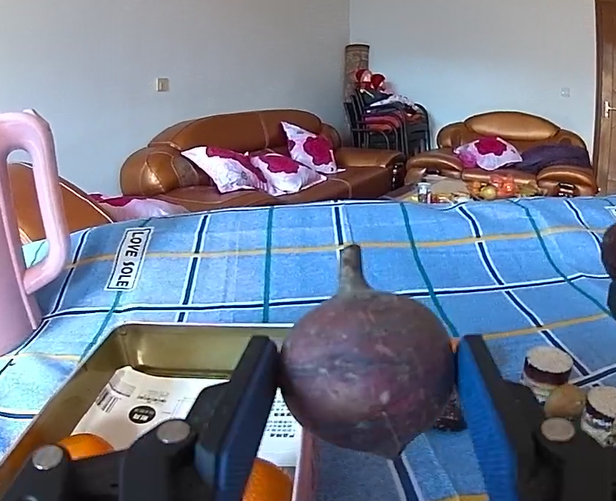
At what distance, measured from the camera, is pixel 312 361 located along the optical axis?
0.10 metres

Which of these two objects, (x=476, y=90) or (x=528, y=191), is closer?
(x=528, y=191)

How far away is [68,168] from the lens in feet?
7.17

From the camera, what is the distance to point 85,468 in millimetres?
72

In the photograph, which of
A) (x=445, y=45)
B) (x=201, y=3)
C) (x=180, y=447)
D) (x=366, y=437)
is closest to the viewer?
(x=180, y=447)

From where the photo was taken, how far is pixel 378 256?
1.488 feet

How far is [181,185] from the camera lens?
235.3 cm

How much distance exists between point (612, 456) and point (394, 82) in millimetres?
4676

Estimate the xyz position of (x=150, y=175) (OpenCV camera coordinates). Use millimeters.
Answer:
(-887, -407, 2339)

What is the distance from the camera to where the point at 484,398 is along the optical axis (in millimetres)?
86

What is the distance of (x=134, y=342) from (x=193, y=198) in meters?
1.94

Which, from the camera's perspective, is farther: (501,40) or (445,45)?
(445,45)

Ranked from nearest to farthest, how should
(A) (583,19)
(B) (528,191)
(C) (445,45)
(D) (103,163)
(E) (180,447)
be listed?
1. (E) (180,447)
2. (B) (528,191)
3. (D) (103,163)
4. (A) (583,19)
5. (C) (445,45)

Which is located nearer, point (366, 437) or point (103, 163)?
point (366, 437)

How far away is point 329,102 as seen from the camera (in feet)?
13.93

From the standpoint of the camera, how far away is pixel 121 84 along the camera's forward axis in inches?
93.71

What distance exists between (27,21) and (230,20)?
163.4cm

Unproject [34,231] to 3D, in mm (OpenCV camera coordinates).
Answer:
(-704, -40, 973)

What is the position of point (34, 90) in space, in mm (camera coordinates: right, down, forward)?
(-1486, -816, 1912)

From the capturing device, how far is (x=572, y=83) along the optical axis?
3398 millimetres

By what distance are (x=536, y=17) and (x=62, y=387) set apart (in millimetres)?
4523

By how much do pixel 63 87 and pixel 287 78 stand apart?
6.889 feet

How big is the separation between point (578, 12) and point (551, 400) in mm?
4422
